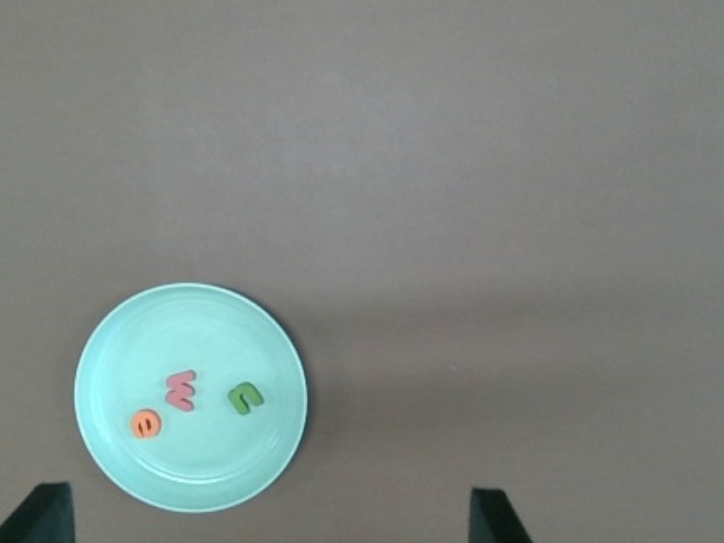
Relative to the camera, the surface at [207, 361] sits at a depth of 578 mm.
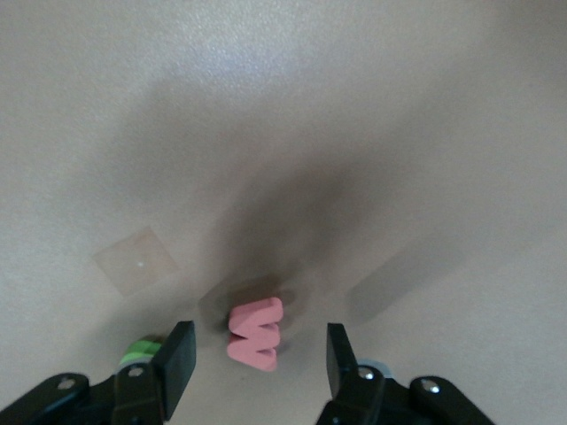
Relative to the camera, the surface at [61, 42] sits at a depth of 122 mm.
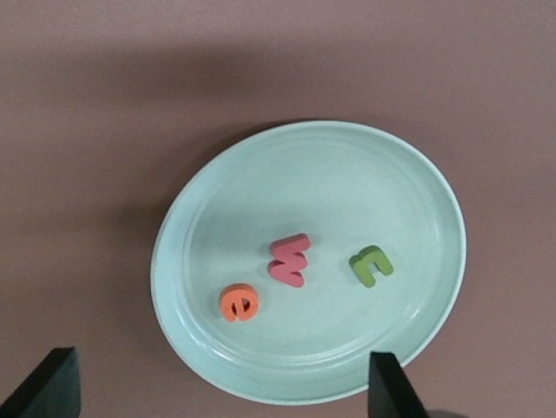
Relative to the camera, the surface at [283, 282] sits at a depth of 326 mm.
